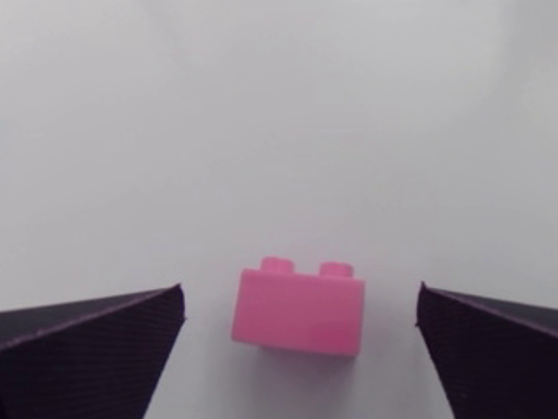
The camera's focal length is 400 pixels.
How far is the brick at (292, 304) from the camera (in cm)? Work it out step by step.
Physical span ~ 3.1 cm
Endpoints: (236, 299), (361, 311)
Span in pixels = sqrt((361 - 236)**2 + (311 - 299)**2) = 126 px
Depth = focal length * physical span / span in pixels = 400 * 3.1 / 126 = 9.8 cm
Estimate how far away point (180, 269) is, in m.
0.13
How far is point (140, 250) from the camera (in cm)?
13.9
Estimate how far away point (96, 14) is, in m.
0.21
